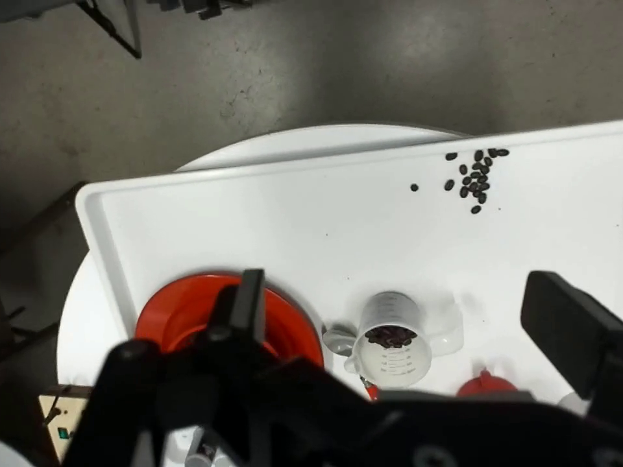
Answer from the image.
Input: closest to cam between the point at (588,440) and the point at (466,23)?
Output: The point at (588,440).
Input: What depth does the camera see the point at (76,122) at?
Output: 148.6 centimetres.
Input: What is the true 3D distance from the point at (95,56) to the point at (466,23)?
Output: 104.8 centimetres.
